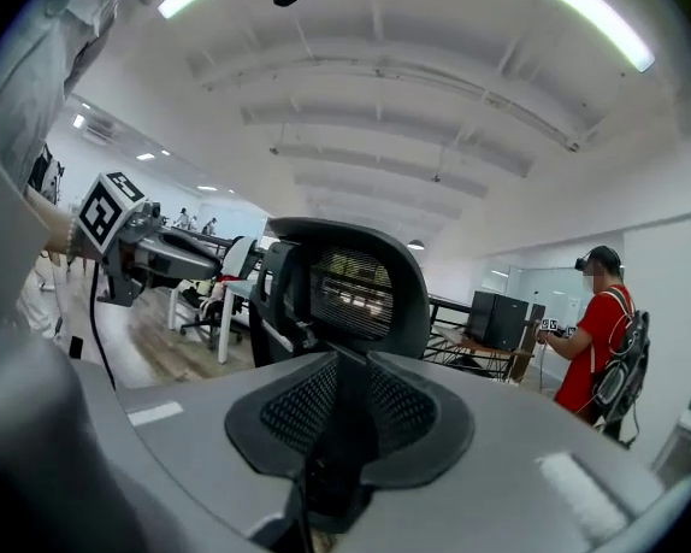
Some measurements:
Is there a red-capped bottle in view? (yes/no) no
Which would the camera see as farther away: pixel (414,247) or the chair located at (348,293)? pixel (414,247)
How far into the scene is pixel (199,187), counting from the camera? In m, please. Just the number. 4.29
